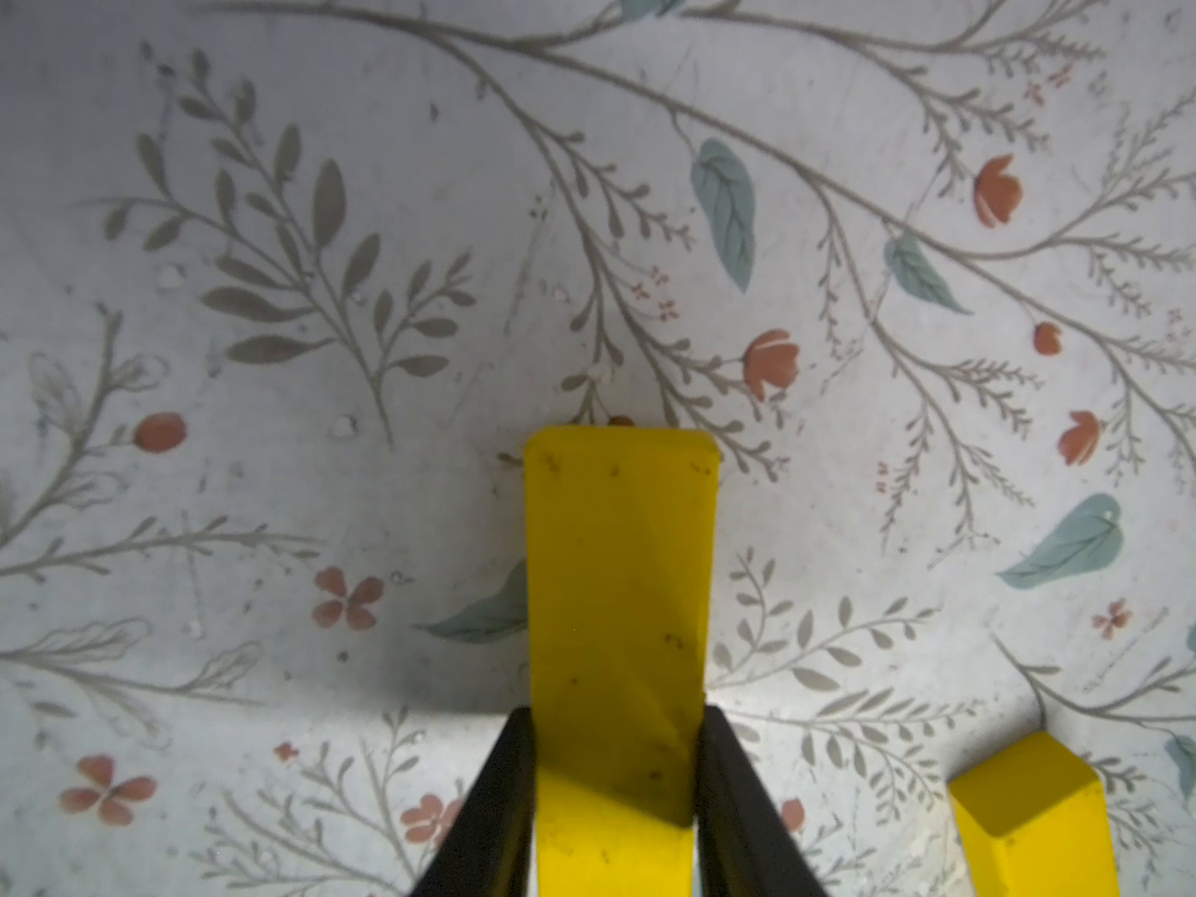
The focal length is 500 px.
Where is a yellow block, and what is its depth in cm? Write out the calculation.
Position in the image: (617, 484)
Edges: (531, 661), (704, 661)
Size in the image = 704 - 531 = 173 px
Physical size ≈ 2.8 cm
Depth = focal length * physical size / size in the image = 500 * 2.8 / 173 = 8.1 cm
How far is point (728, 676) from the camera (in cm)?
10.7
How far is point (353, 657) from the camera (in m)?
0.09
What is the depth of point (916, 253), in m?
0.09
